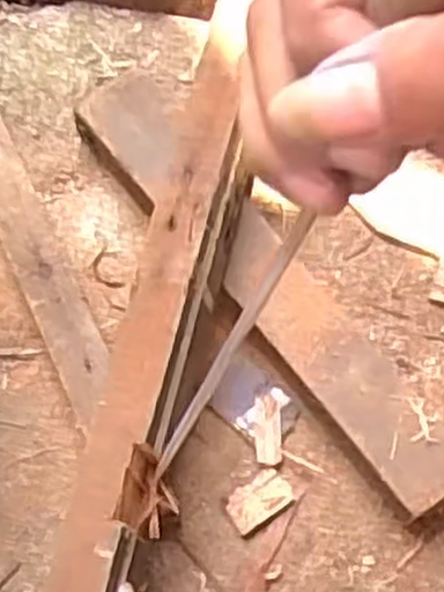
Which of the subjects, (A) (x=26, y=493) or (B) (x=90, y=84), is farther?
(B) (x=90, y=84)

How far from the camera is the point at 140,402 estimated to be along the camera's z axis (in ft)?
1.437

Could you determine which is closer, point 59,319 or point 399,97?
point 399,97

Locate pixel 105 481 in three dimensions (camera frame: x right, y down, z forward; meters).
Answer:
(-0.057, 0.092, 0.422)

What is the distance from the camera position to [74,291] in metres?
0.547

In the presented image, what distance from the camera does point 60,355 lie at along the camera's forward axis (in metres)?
0.524

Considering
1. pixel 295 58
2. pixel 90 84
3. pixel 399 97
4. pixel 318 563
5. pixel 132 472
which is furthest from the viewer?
pixel 90 84

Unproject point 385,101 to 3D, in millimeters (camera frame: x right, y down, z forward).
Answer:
(30, -36, 169)

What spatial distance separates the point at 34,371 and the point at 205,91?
0.662ft

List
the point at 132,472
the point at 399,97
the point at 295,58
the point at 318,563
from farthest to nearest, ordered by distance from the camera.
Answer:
the point at 318,563, the point at 132,472, the point at 295,58, the point at 399,97

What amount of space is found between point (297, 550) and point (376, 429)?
0.083 m

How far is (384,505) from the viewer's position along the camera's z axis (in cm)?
50.4

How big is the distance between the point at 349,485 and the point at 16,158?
0.307 meters

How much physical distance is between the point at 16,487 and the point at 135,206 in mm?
205

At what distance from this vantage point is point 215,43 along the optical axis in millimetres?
538

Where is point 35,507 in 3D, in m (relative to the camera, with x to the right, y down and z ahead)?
(-0.112, 0.126, 0.508)

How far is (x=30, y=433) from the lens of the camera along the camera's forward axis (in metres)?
0.527

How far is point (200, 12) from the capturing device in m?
0.663

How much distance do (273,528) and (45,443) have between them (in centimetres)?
14.7

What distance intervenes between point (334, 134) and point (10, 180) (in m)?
0.440

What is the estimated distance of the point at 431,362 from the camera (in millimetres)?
549

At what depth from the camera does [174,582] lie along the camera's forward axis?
1.603 ft

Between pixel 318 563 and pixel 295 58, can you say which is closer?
pixel 295 58
